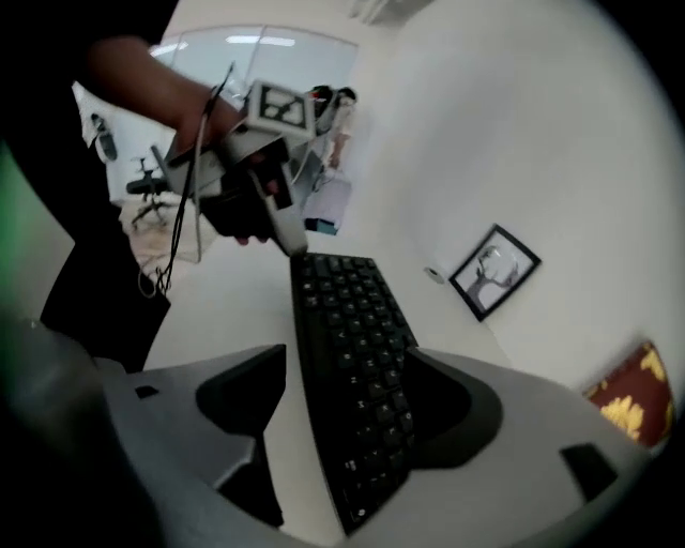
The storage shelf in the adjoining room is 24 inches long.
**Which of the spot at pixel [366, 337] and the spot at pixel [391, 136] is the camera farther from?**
It's the spot at pixel [391, 136].

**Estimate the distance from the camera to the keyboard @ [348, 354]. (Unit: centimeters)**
13.3 centimeters.

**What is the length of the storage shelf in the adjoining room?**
The storage shelf in the adjoining room is 24 inches long.

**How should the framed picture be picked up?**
It should be gripped gently by the edges of its frame, without pressing on the front surface.

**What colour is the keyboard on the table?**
Black

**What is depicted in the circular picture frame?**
The picture frame is rectangular, not circular.

